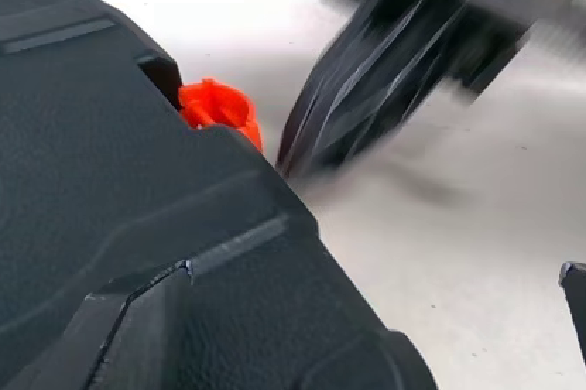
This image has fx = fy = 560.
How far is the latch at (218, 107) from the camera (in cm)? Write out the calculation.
Physical size ≈ 2.6 cm
Edges: (178, 93), (259, 123)
Size in pixels = √((259 − 178)² + (123 − 93)²) = 86 px
Depth = focal length × physical size / size in pixels = 560 × 2.6 / 86 = 16.9 cm
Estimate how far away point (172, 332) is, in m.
0.093
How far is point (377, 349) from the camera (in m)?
0.114
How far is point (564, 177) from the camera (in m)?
0.212
